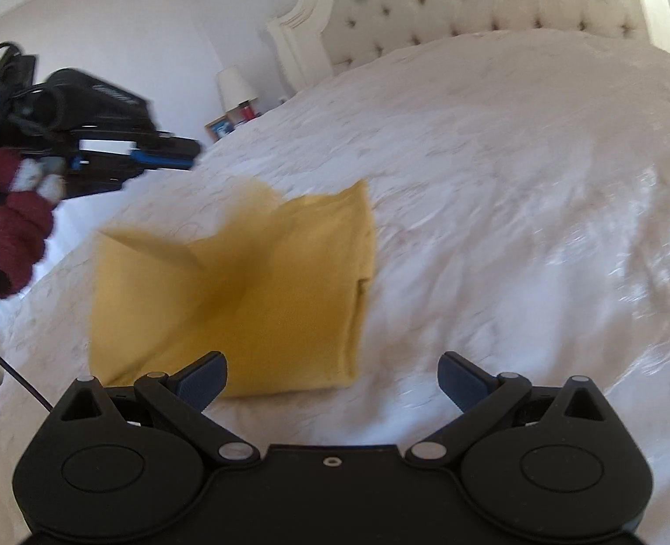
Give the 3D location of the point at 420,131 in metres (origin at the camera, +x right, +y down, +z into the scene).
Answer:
(0.135, -0.225, 0.471)

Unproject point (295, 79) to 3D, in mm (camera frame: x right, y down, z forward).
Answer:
(-194, -939, 1378)

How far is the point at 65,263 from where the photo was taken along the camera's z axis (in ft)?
2.212

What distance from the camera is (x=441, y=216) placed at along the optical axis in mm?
276

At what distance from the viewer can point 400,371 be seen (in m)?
0.173

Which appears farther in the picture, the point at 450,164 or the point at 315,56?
the point at 315,56

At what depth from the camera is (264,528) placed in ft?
0.121

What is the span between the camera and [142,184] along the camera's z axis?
1.421 metres

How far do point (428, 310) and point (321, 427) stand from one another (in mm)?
98

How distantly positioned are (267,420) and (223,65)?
205.4 centimetres

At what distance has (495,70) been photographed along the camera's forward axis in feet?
1.891

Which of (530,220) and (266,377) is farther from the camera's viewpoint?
(530,220)

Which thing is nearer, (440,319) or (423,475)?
(423,475)

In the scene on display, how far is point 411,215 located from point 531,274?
0.137m

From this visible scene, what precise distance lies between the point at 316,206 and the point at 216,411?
242 millimetres

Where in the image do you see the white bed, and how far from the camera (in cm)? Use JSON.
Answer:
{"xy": [505, 189], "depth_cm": 26.7}

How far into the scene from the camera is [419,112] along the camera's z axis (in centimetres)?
54.6

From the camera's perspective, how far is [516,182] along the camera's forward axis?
0.880 feet
